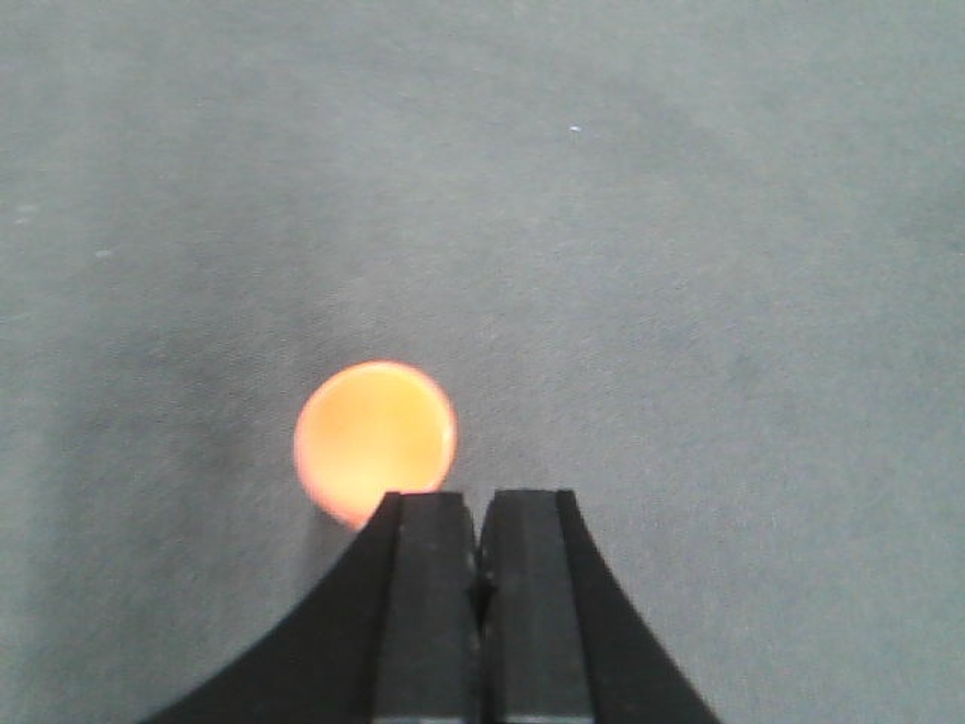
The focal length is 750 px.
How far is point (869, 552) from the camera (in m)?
0.282
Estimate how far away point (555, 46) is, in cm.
34.6
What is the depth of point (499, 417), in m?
0.292
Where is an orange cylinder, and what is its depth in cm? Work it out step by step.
Location: (374, 438)
Edge pixels: (297, 475), (448, 400)
Apparent size = √((448 − 297)² + (475 − 400)²) = 169 px
Actual size ≈ 4.8 cm
Depth = focal length × actual size ÷ apparent size = 750 × 4.8 ÷ 169 = 21.3 cm
